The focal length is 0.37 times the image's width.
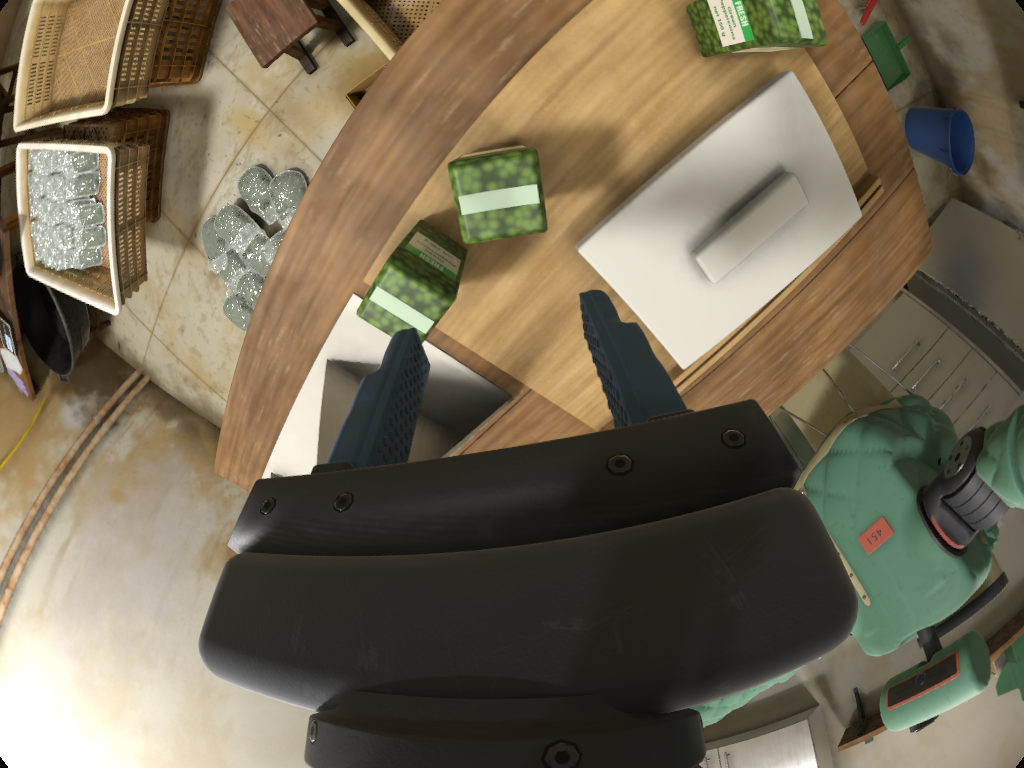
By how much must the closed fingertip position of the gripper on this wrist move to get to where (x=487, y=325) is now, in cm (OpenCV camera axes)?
(-1.8, -3.1, 19.0)

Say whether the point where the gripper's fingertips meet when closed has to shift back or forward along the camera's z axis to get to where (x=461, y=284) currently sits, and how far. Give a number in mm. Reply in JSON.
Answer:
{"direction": "forward", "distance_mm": 165}

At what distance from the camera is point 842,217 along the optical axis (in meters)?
0.23

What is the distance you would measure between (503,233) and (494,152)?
4.9cm

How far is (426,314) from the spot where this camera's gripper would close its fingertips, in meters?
0.08

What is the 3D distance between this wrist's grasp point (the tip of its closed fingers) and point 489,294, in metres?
0.18

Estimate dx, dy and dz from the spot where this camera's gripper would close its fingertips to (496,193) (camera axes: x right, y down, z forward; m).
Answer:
(-0.003, -0.074, 0.025)

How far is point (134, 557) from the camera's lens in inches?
34.14

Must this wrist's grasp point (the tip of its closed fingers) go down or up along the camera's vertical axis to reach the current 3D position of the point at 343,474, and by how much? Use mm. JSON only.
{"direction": "down", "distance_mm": 40}

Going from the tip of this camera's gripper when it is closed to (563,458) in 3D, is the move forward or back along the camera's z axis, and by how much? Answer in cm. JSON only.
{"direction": "back", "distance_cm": 8.8}

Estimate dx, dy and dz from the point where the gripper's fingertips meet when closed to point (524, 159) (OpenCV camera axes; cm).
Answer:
(1.1, -8.9, 1.5)

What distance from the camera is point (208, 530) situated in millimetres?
1205

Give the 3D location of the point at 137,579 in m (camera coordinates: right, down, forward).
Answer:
(-1.463, 0.764, 0.826)

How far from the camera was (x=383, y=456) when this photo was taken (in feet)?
0.33

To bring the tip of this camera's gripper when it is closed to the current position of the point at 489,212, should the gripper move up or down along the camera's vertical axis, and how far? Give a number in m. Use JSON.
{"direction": "up", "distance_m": 0.067}

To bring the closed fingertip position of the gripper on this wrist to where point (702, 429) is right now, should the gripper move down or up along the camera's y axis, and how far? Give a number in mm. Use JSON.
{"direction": "down", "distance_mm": 29}

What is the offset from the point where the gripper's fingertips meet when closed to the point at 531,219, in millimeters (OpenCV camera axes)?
(15, -64, 34)

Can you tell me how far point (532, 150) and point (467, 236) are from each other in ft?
0.19

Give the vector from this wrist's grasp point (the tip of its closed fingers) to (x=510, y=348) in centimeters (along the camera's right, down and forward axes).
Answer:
(0.3, -1.2, 20.6)

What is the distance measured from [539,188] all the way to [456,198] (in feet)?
0.14
